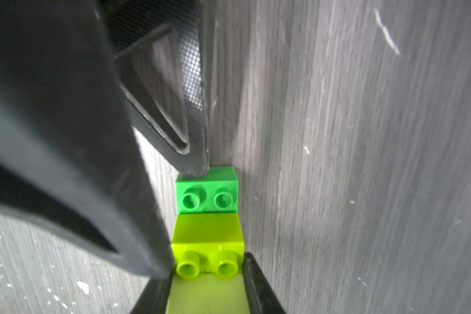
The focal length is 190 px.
What's the distance from my viewpoint to the green brick near column 208, row 194? Estimated at 9.6 cm.
What would a ruler say the green brick near column 208, row 194 is, lengthwise? 3.1 cm.
